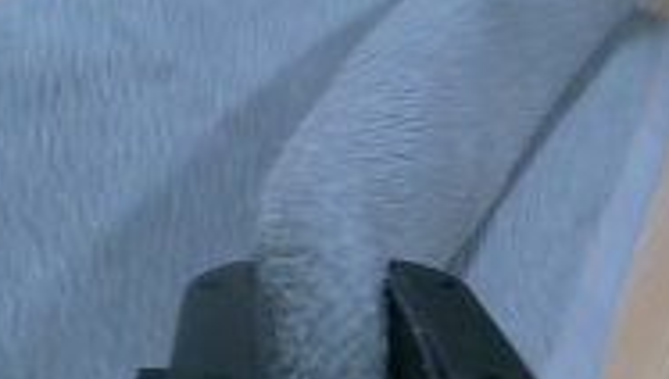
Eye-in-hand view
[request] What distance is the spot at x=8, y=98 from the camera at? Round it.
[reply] Close to 20 centimetres.
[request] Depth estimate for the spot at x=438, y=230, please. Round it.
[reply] The depth is 17 centimetres.
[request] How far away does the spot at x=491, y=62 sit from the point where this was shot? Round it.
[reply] I'd say 21 centimetres.
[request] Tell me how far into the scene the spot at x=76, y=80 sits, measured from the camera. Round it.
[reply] Close to 21 centimetres.
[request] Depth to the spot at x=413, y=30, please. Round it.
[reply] 20 centimetres, roughly.
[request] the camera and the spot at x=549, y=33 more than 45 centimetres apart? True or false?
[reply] false
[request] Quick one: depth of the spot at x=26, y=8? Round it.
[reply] 22 centimetres, roughly.
